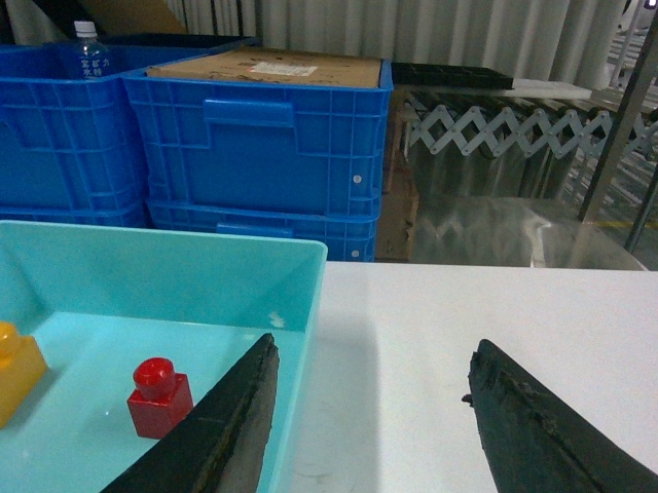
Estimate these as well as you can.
(1) What depth would a depth sensor at the camera report for the spot at (616, 135)?
Solution: Roughly 110.4 cm
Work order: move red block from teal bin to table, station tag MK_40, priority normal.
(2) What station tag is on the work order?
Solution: MK_40
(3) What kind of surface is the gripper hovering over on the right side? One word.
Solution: Table
(4) Is the spot at (606, 109) nearer the camera than the white table at (492, 309) is? (Y/N)
Solution: N
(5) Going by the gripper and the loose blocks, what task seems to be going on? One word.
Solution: Sorting
(6) Which lies at a shorter distance from the camera: the spot at (55, 55) or the spot at (115, 344)?
Solution: The spot at (115, 344)
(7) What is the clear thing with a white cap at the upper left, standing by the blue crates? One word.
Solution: Bottle
